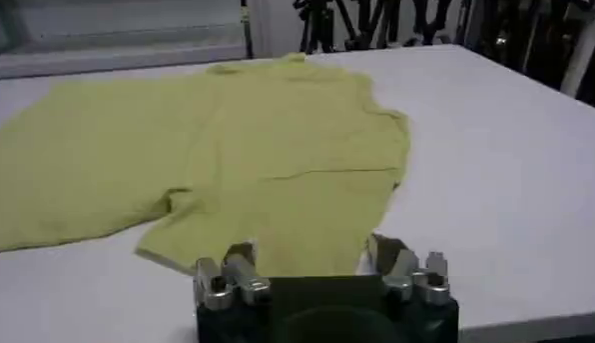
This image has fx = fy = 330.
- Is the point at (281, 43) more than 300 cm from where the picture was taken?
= No
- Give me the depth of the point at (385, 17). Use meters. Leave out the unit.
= 1.154
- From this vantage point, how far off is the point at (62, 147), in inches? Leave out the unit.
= 14.3
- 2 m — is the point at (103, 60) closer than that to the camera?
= Yes
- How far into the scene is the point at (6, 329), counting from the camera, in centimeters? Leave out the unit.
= 18.6
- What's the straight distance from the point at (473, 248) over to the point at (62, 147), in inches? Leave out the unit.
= 16.1
